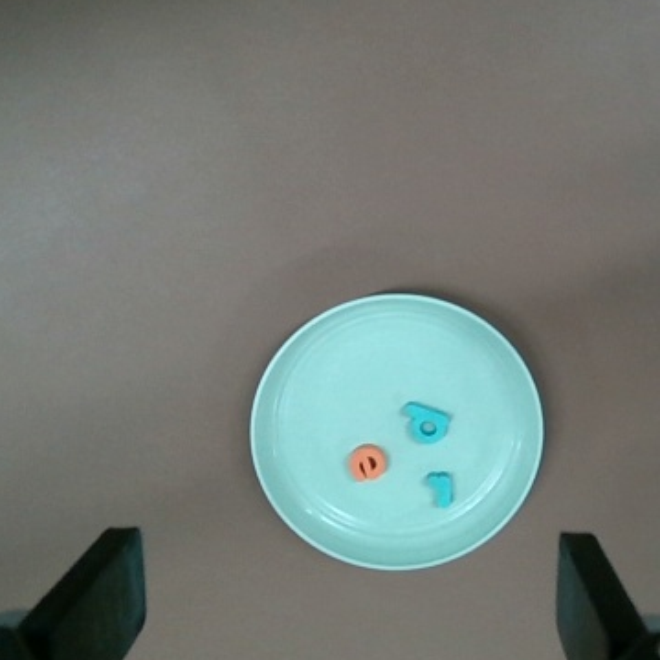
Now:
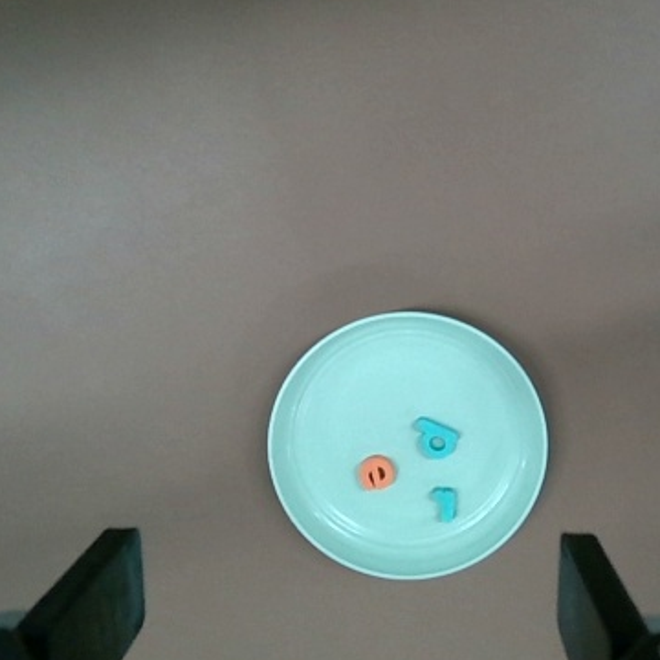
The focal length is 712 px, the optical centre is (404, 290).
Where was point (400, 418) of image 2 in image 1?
[388, 405]
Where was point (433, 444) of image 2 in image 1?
[424, 429]
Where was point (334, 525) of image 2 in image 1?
[327, 519]
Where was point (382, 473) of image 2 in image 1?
[373, 463]
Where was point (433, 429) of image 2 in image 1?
[423, 414]
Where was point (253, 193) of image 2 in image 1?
[214, 179]
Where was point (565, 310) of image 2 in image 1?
[552, 280]
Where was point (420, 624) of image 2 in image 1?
[424, 612]
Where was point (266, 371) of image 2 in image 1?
[244, 366]
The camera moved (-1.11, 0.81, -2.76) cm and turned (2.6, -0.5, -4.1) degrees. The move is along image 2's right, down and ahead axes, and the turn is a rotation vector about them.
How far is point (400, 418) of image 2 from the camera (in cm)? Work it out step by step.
In image 1: (388, 405)
Lens distortion: small
Without the rotation = (388, 405) rotated by (-2.6, 0.5, 4.1) degrees = (385, 437)
Shift in y = 437 − 418 = 19 px
Pixels from centre = 437 − 290 = 147 px
Depth = (focal length × move down − pixels from centre × move ahead) / shift = (712 × 0.81 − 147 × (-2.76)) / 19 = (576.72 − (-405.72)) / 19 = 982.44 / 19 = 51.7 cm
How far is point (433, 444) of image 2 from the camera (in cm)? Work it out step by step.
In image 1: (424, 429)
Lens distortion: small
Without the rotation = (424, 429) rotated by (-2.6, 0.5, 4.1) degrees = (419, 464)
Shift in y = 464 − 444 = 20 px
Pixels from centre = 464 − 290 = 174 px
Depth = (focal length × move down − pixels from centre × move ahead) / shift = (712 × 0.81 − 174 × (-2.76)) / 20 = (576.72 − (-480.24)) / 20 = 1056.96 / 20 = 52.8 cm
